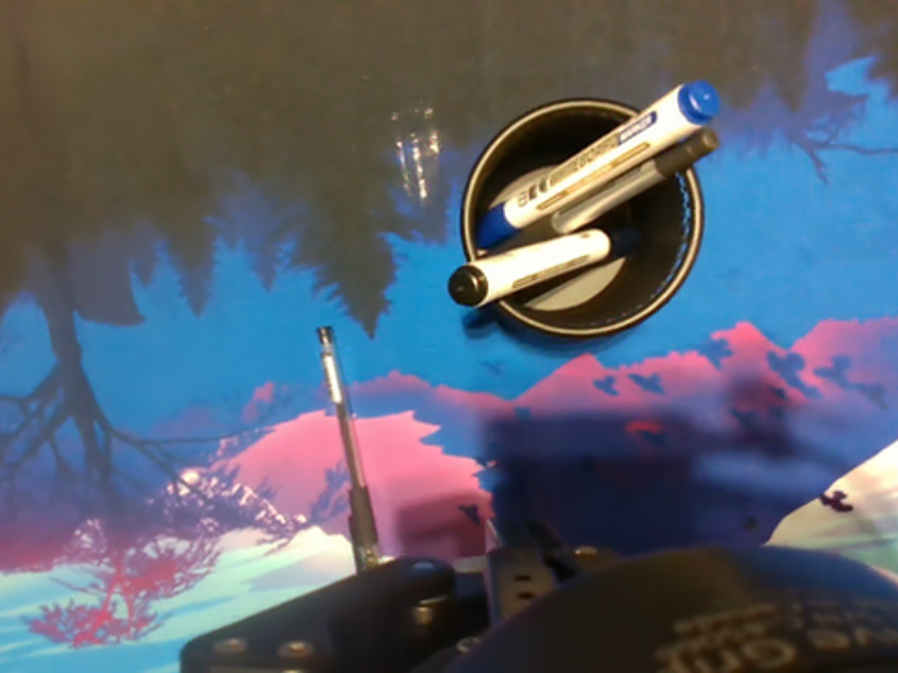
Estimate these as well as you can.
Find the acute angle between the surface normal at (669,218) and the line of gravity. About 89 deg
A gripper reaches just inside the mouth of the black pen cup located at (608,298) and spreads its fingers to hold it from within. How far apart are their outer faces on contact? About 8.4cm
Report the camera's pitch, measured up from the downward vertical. About 5 deg
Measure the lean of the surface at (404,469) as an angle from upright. About 90 deg
